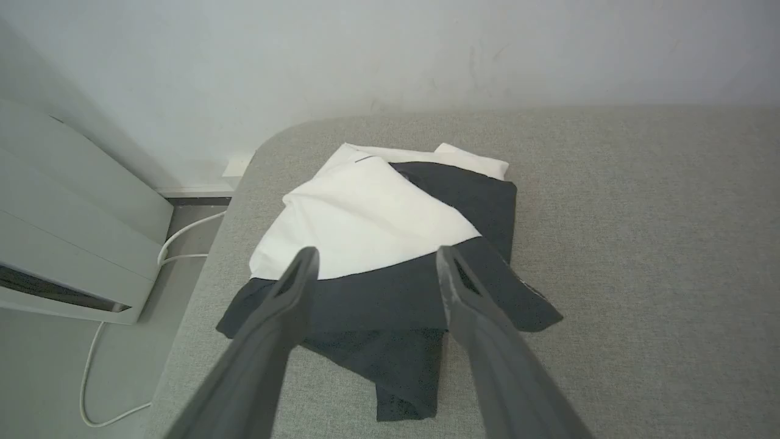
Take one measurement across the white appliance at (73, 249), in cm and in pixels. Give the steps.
True size ≈ 36.8 cm
Edges: (65, 316), (89, 139)
Apparent size = √((89 - 65)² + (316 - 139)²) = 179 px
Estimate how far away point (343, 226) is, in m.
0.227
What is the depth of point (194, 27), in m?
0.460
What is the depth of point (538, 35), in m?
0.391
